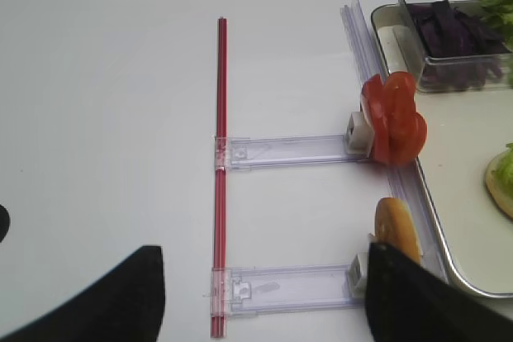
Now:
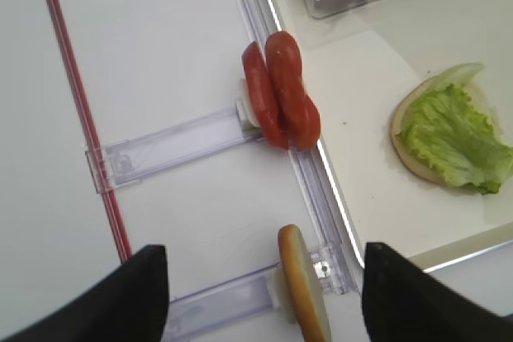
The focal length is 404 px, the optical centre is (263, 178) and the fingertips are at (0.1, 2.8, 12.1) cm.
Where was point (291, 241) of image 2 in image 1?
[396, 207]
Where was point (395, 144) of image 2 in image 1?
[489, 188]
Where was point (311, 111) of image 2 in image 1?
[421, 121]
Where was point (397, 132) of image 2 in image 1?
[494, 169]
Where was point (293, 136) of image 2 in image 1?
[395, 152]
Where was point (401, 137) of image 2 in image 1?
[497, 173]
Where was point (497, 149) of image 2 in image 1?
out of view
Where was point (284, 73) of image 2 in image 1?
[397, 101]
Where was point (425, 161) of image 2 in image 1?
out of view
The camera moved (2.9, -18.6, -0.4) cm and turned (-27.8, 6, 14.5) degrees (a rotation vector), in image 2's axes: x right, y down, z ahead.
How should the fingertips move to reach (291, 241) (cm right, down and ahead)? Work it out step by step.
Match in image 1: (396, 207)
Lens distortion: small
Without the rotation = (396, 207) rotated by (27.8, -6, -14.5) degrees = (339, -28)
Disparity in y = -28 - 241 = -269 px
Pixels from centre = -28 - 178 = -206 px
Depth = (focal length * move down - pixels from centre * move ahead) / disparity = (404 * (-18.6) - (-206) * (-0.4)) / (-269) = (-7514.4 - 82.4) / (-269) = -7596.8 / (-269) = 28.2 cm
Right of the camera = (x - centre x) * depth / focal length = (291 - 263) * 28.2 / 404 = 2.0 cm
Down from the camera = (y - centre y) * depth / focal length = (241 - 178) * 28.2 / 404 = 4.4 cm
From the fingertips = (right, down, depth) - fingertips = (2.0, 4.4, 28.2) - (0.1, 2.8, 12.1) = (1.9, 1.6, 16.1) cm
If I closed now, would that point be between the fingertips? no
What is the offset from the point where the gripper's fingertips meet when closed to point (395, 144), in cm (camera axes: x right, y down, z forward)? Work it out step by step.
Match in image 1: (489, 188)
Lens distortion: small
Without the rotation = (489, 188) rotated by (27.8, -6, -14.5) degrees = (433, -76)
Disparity in y = -76 - 144 = -220 px
Pixels from centre = -76 - 178 = -254 px
Depth = (focal length * move down - pixels from centre * move ahead) / disparity = (404 * (-18.6) - (-254) * (-0.4)) / (-220) = (-7514.4 - 101.6) / (-220) = -7616 / (-220) = 34.6 cm
Right of the camera = (x - centre x) * depth / focal length = (395 - 263) * 34.6 / 404 = 11.3 cm
Down from the camera = (y - centre y) * depth / focal length = (144 - 178) * 34.6 / 404 = -2.9 cm
From the fingertips = (right, down, depth) - fingertips = (11.3, -2.9, 34.6) - (0.1, 2.8, 12.1) = (11.2, -5.7, 22.5) cm
If I closed now, would that point be between the fingertips? no
